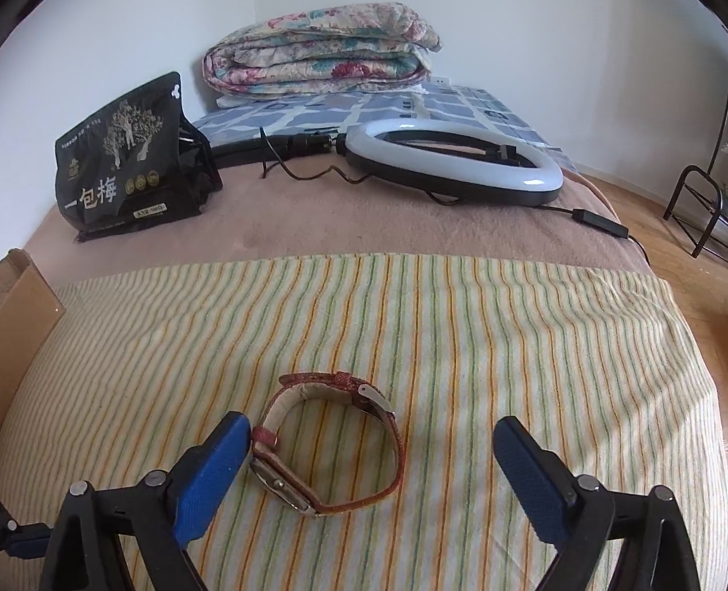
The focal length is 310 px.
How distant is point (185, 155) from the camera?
240 millimetres

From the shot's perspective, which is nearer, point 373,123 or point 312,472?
point 312,472

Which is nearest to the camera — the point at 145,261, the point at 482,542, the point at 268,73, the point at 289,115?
the point at 482,542

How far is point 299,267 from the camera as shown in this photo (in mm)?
197

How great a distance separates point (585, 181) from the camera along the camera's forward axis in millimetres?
327

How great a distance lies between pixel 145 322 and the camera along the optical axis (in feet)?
0.563

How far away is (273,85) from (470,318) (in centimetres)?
101.3

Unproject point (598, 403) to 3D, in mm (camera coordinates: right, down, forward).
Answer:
(122, 52, 120)

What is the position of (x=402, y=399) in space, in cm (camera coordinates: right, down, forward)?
(1.7, 4.6, 13.2)

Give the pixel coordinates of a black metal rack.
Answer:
(711, 213)

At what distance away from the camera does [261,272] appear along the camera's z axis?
0.645 feet

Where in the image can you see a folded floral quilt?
(317, 52)

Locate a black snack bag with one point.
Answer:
(125,158)

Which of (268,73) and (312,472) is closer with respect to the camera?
(312,472)

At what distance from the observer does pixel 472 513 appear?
0.094 m

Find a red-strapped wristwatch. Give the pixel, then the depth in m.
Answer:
(286, 488), 0.091 m

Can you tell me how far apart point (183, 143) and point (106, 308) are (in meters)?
0.166

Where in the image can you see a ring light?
(453,158)

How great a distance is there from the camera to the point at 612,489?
88 mm

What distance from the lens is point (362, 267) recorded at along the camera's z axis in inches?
7.65

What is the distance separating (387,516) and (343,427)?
42 mm

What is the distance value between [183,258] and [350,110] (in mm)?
574
